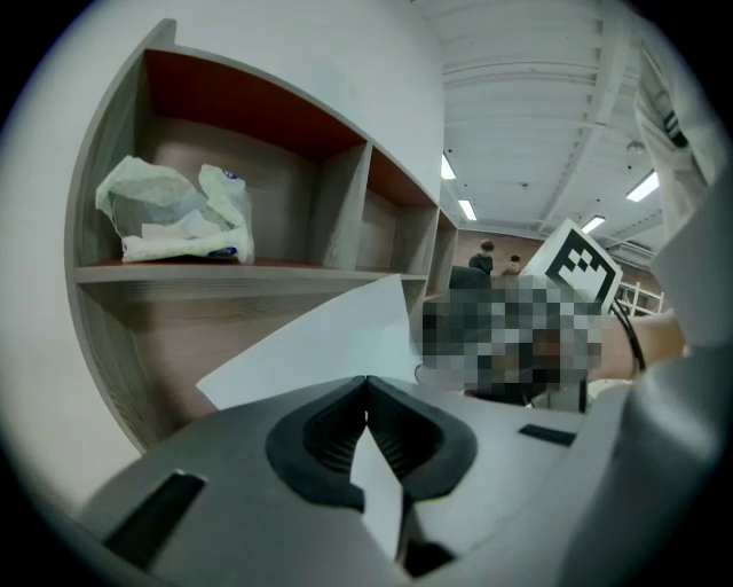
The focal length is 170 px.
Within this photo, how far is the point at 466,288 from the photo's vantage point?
1163 millimetres

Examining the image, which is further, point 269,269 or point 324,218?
point 324,218

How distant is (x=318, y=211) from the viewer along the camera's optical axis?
0.29 metres

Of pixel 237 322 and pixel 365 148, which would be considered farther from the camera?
pixel 237 322

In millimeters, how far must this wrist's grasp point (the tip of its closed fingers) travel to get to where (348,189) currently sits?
248

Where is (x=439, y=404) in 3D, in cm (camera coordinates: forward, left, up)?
(6.3, -3.1, -4.8)

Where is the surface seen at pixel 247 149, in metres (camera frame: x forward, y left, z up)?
(0.195, 0.189, 0.227)

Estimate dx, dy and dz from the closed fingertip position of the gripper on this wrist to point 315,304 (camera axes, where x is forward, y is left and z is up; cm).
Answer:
(26.0, 12.1, 2.6)

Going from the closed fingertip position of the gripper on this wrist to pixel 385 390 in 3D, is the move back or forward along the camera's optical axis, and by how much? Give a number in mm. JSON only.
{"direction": "back", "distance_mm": 23}

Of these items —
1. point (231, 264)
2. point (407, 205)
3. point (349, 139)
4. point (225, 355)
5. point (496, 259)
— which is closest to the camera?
point (231, 264)

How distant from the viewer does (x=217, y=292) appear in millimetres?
214

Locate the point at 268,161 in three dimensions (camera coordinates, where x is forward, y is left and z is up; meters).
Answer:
(0.226, 0.165, 0.220)

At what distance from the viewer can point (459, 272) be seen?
1.17 meters

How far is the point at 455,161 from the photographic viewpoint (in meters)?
2.17

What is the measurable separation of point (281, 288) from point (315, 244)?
100mm

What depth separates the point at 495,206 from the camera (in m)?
3.29

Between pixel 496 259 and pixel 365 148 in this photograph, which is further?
pixel 496 259

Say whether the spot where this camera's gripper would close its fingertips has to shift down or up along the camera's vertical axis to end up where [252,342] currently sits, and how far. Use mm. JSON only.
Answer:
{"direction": "down", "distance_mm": 40}

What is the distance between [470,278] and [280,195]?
1.28 meters

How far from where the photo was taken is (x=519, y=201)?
263.9cm

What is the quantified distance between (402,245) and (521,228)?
548.6 cm

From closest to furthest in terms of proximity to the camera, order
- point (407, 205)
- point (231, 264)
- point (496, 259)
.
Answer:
point (231, 264), point (407, 205), point (496, 259)

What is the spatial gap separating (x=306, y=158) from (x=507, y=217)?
5250 millimetres

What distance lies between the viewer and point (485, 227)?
423.7 centimetres

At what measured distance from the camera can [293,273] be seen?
0.18 metres

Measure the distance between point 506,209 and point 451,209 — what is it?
1348mm

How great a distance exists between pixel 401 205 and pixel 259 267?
47.1cm
